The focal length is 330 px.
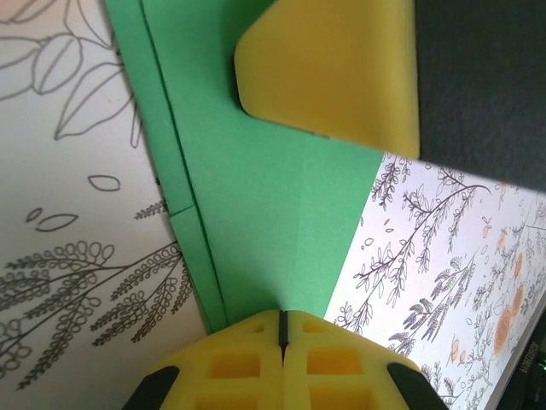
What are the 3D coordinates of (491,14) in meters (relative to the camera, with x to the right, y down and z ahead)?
(0.027, -0.024, 0.042)

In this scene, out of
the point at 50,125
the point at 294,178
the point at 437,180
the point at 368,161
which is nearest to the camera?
the point at 50,125

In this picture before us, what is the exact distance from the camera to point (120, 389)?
0.07m

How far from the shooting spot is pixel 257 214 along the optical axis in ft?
0.28

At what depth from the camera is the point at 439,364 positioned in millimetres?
188

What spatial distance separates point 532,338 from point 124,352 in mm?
446

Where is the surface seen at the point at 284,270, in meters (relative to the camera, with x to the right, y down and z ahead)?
(0.002, 0.018, 0.094)

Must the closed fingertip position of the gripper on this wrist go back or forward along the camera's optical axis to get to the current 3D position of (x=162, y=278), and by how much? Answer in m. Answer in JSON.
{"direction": "back", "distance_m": 0.022}

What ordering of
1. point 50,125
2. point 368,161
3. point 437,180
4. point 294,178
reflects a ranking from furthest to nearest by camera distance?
1. point 437,180
2. point 368,161
3. point 294,178
4. point 50,125

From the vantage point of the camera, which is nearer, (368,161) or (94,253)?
(94,253)

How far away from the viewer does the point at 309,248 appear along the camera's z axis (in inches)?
3.93

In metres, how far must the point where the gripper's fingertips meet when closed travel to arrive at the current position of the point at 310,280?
0.02

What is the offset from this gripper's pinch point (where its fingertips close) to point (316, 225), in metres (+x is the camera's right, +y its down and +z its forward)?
(0.010, -0.028, 0.007)

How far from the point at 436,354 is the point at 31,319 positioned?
19.2 centimetres

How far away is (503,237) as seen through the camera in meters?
0.24

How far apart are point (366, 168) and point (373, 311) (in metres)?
0.06

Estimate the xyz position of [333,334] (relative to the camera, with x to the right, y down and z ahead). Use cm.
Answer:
(1.3, 2.9, 7.5)

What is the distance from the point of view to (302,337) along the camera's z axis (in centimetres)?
7.4

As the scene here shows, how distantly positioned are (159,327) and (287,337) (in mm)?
28

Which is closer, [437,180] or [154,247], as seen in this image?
[154,247]

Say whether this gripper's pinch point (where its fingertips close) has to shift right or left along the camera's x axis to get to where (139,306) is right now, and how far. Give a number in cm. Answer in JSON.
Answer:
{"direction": "left", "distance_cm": 3.0}

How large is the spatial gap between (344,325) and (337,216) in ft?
0.14

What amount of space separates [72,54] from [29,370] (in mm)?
55

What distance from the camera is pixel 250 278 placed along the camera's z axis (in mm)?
86

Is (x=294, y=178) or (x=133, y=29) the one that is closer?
(x=133, y=29)

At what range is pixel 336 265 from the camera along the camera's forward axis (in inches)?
4.34

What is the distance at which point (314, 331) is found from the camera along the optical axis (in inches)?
3.05
